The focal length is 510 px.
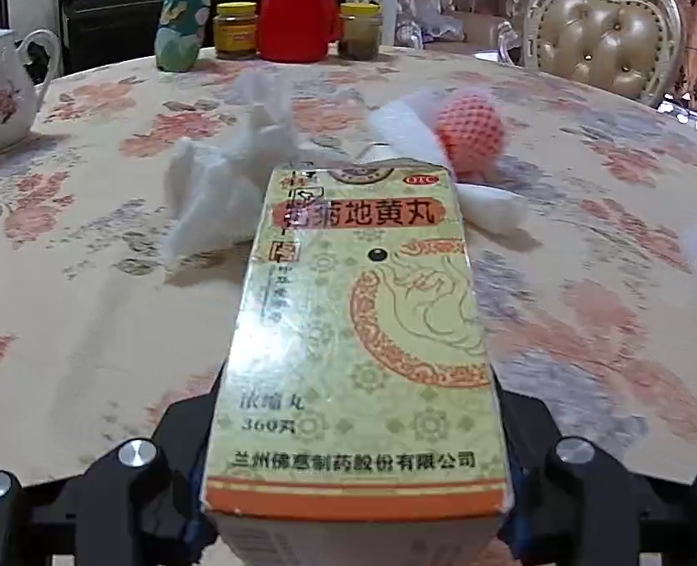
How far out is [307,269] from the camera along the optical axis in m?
0.112

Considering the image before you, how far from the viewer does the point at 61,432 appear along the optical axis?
0.205 meters

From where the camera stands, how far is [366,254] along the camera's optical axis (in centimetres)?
11.4

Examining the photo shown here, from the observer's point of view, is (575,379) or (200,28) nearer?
(575,379)

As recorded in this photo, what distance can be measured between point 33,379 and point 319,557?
0.705 feet

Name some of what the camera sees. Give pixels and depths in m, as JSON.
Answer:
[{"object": "worktop", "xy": [29, 315], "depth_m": 0.269}]

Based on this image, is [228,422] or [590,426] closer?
[228,422]

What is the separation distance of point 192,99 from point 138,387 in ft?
1.777

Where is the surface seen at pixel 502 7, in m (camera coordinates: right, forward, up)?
(1.315, 3.717, 2.315)

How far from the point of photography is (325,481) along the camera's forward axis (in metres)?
0.075

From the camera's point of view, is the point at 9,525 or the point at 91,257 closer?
the point at 9,525

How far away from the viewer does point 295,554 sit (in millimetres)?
84

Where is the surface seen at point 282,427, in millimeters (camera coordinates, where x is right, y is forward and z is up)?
(-11, 83, -24)

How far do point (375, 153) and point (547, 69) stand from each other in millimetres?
1303

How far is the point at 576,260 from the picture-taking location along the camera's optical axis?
35.4 cm

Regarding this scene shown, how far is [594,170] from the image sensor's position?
512 mm

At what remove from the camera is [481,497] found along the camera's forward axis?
72 millimetres

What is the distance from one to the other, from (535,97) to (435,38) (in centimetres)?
247.4
